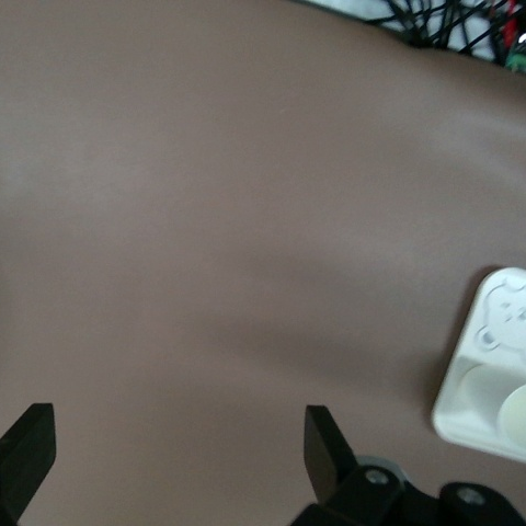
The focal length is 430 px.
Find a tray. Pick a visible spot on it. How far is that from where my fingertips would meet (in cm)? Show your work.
Where the fingertips would meet: pixel (179, 428), depth ≈ 16.4 cm
Tray: pixel (500, 362), depth ≈ 51.4 cm
Ahead = object depth − fingertip depth = 51.4 − 16.4 = 35.0 cm
Right of the fingertips ≈ 36.9 cm
Down from the fingertips ≈ 5.3 cm
Distance = √(ahead² + right² + down²) = √(35.0² + 36.9² + 5.3²) = 51.1 cm
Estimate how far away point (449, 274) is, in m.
0.50
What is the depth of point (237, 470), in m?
0.53
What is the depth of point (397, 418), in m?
0.52
